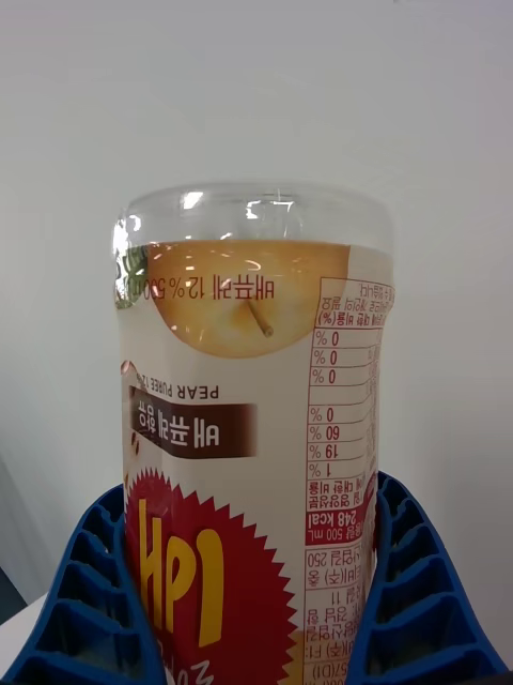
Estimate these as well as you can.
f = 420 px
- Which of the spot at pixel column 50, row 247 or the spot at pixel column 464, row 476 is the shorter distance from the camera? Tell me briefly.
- the spot at pixel column 464, row 476
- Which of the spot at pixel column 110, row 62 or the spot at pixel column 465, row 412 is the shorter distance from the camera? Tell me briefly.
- the spot at pixel column 465, row 412
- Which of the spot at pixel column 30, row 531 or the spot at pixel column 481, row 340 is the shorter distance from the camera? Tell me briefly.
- the spot at pixel column 481, row 340
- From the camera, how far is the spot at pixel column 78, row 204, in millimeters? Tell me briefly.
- About 469 mm from the camera.
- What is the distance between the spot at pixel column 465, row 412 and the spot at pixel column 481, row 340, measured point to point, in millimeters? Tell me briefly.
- 47 mm or so.
